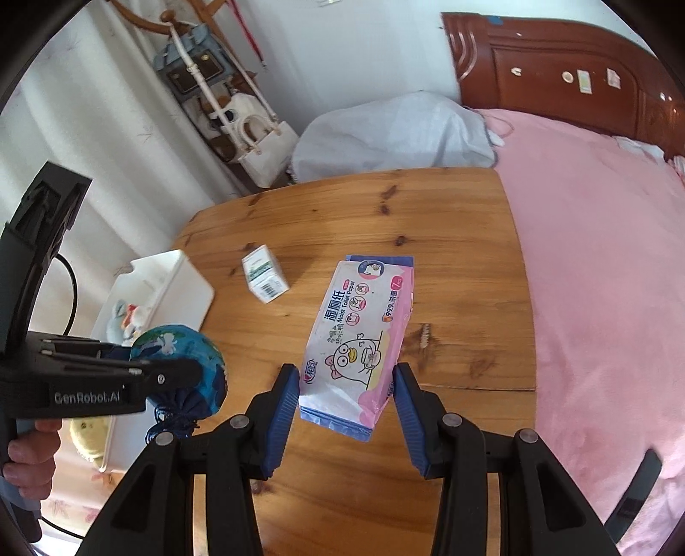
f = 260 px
> How far is the spot at pixel [223, 122] from where the picture was taken in mm?
619
> How far does the spot at pixel [354, 137] lie from the point of view of this shot in mm?
616
> Which is nearer in depth, the spot at pixel [502, 150] or the spot at pixel [476, 185]?
spot at pixel [476, 185]
